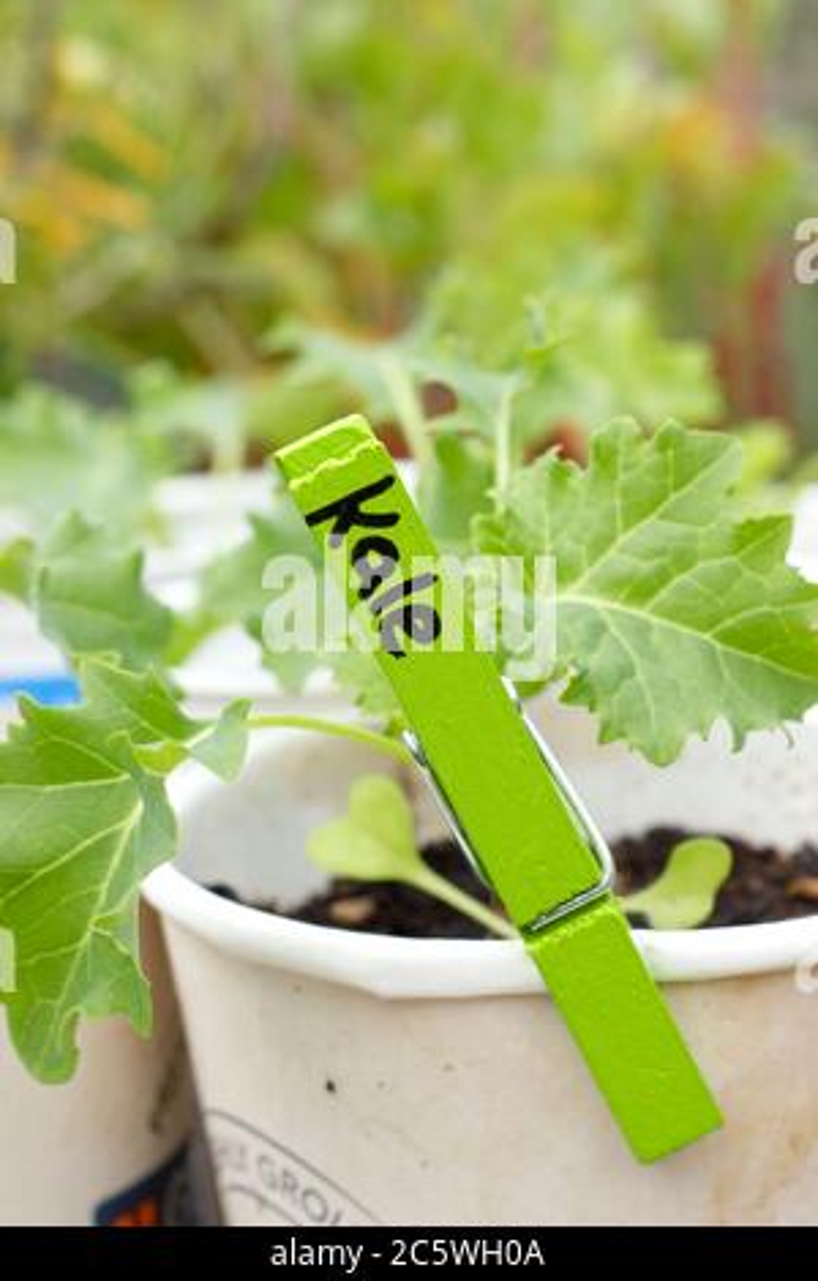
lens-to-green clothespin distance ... 24 centimeters
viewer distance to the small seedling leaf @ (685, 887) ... 26 centimeters
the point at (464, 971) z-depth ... 24 centimeters
